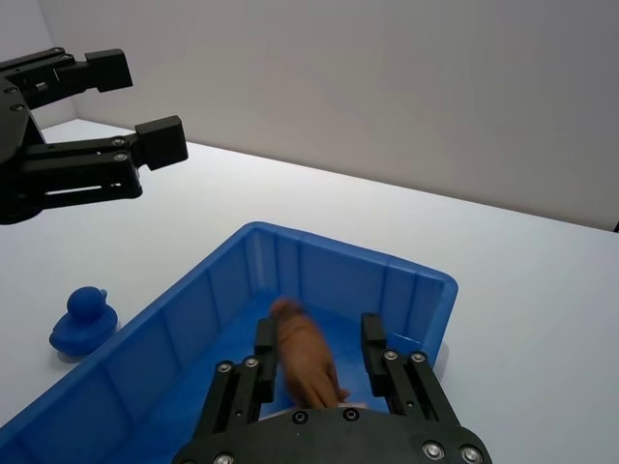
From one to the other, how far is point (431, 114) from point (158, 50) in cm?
44.6

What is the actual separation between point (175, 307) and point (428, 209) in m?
0.340

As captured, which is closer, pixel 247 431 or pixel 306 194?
pixel 247 431

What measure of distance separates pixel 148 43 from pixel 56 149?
56.8 cm

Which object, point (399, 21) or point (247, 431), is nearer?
point (247, 431)

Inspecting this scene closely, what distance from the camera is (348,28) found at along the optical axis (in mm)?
467

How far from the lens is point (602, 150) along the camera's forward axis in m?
0.411

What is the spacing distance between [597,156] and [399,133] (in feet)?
0.728

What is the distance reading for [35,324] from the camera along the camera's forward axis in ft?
1.116

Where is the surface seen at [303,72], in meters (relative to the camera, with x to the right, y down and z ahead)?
(-0.007, -0.220, 0.524)

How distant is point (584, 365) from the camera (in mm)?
295

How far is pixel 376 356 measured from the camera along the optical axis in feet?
0.498

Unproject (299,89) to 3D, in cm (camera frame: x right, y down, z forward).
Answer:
(-1.2, -20.3, 53.8)

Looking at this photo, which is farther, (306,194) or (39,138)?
(306,194)

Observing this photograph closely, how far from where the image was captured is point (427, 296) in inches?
11.04

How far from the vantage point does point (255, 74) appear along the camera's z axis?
1.827 ft

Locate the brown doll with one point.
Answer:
(305,362)

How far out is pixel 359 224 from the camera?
45.9 centimetres
